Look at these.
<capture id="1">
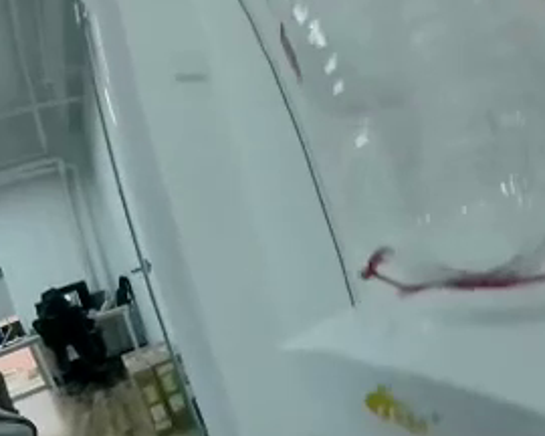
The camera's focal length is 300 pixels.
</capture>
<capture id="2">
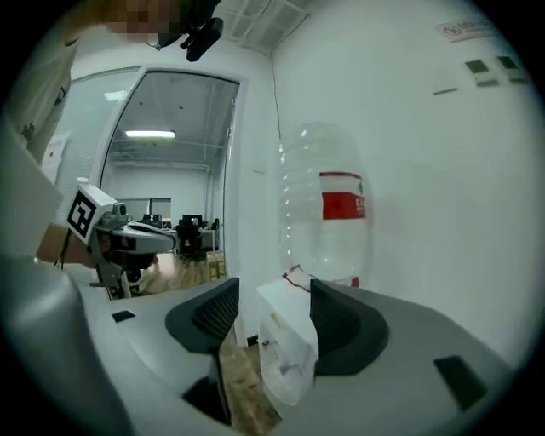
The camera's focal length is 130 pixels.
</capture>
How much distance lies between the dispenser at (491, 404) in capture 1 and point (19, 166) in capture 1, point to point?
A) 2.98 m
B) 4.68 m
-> B
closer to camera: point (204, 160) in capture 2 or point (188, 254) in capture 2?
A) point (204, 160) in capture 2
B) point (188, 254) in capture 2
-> B
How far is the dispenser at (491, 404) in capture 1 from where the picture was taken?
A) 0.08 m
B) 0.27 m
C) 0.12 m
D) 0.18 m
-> C
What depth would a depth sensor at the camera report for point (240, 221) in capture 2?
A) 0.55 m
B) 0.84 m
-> B
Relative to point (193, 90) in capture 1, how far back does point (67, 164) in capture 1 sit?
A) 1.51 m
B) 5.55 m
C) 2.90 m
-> C
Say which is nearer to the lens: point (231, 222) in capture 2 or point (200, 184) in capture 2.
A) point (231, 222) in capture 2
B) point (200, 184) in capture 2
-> A
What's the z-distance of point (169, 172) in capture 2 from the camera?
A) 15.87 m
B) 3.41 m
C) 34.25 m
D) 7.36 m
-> B
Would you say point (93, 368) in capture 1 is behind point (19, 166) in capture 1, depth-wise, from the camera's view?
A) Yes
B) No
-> B
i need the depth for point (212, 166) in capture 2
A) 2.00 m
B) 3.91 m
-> B
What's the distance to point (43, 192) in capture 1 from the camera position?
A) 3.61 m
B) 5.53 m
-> A
